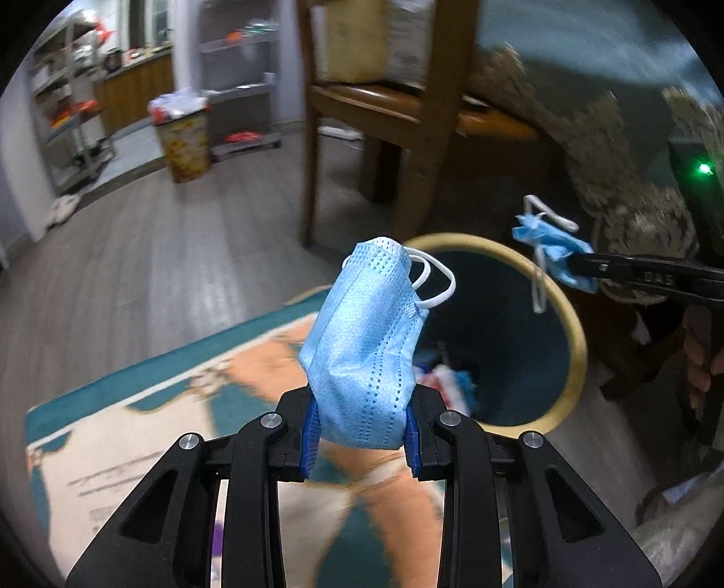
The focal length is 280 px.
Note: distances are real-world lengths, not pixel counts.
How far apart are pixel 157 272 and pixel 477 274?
2.495 feet

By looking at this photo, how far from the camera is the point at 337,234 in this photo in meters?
0.74

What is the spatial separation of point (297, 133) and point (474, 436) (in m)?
1.55

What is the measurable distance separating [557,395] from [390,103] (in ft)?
1.29

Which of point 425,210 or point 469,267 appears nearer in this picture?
point 425,210

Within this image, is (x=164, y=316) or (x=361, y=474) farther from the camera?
(x=164, y=316)

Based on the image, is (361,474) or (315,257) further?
(315,257)

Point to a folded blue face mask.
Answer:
(367, 335)

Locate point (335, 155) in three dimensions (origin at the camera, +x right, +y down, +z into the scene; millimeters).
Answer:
(-120, -620, 1087)

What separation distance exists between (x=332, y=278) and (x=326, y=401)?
54.7 centimetres

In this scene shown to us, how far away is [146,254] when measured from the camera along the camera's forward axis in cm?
64.4

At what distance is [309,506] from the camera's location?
0.565 ft

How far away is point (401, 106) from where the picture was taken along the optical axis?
279mm

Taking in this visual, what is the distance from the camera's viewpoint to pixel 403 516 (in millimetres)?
170

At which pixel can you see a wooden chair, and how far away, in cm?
(407, 118), 26.9 cm

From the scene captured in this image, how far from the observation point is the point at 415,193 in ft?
1.05

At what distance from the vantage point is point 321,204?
827mm

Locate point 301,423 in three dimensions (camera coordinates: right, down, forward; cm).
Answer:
(-1.9, 3.9, 8.0)

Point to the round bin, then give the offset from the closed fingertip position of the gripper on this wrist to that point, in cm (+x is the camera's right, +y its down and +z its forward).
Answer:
[575, 330], offset (25.4, 0.3, 13.0)

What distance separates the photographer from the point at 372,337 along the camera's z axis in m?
0.11

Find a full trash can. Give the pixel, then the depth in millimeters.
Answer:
(181, 136), 750 millimeters
